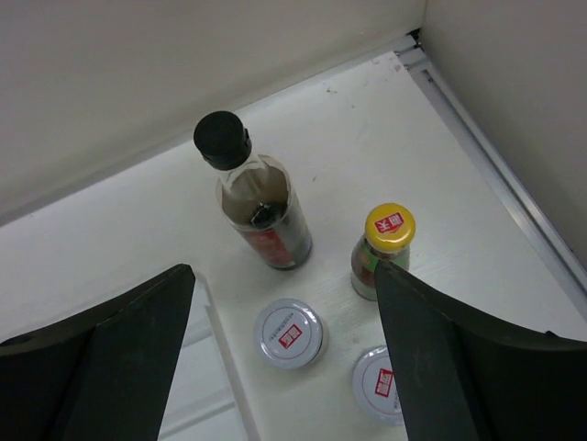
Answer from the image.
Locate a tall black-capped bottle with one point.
[260, 206]
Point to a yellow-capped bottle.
[383, 248]
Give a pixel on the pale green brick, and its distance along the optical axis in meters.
I don't see any pale green brick in this image.
